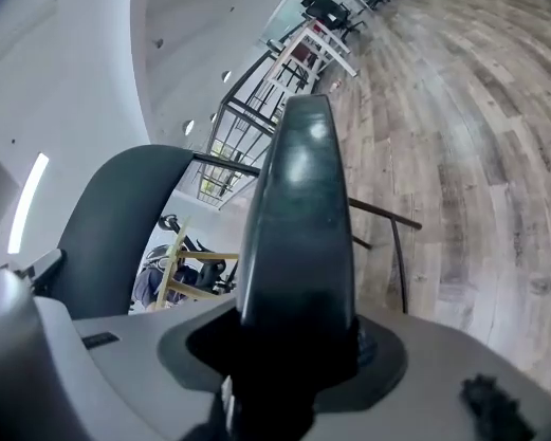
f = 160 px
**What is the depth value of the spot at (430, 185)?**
Somewhere near 46.7 cm.

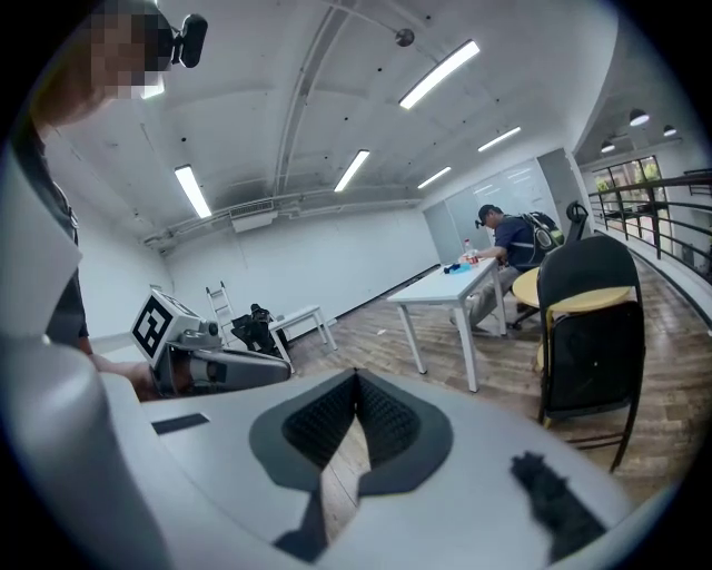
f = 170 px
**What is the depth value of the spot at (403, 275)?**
Somewhere near 537.9 cm.

